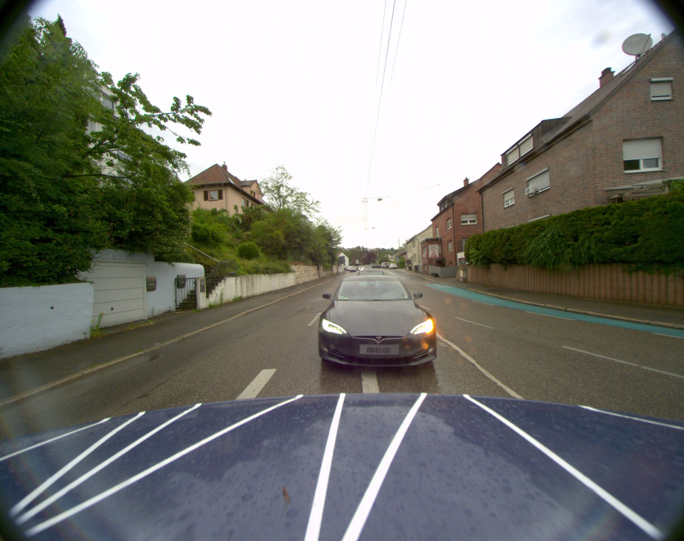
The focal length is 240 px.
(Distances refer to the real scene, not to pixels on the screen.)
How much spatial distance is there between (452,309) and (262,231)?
1715 cm

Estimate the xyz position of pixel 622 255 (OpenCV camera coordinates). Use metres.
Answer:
(10.98, -0.68, 9.43)

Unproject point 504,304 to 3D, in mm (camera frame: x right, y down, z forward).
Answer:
(7543, 1477, 11212)

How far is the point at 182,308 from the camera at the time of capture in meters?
10.7

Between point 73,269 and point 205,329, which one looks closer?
point 73,269

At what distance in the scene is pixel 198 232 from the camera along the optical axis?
1451 cm

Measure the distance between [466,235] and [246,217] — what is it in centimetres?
2476

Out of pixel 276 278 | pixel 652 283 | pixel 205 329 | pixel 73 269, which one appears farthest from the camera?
pixel 276 278

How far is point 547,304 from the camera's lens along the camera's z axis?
1058 centimetres

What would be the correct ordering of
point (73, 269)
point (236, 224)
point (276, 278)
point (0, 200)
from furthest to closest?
point (236, 224) → point (276, 278) → point (73, 269) → point (0, 200)

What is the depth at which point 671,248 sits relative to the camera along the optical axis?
8.28 m

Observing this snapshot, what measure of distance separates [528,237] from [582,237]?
2.35 metres

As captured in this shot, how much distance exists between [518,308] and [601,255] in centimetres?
396

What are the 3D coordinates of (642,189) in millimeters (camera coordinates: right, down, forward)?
(13175, -3699, 10579)

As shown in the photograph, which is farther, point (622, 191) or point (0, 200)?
point (622, 191)

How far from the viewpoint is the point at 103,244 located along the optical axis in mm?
6436

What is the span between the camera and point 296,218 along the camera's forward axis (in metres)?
29.2

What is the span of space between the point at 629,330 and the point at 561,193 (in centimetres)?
1046

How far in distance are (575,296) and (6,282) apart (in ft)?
62.3

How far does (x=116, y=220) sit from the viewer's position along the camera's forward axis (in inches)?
290

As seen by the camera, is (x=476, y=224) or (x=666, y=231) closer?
(x=666, y=231)

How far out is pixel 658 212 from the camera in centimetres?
845

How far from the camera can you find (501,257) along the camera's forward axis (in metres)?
14.9
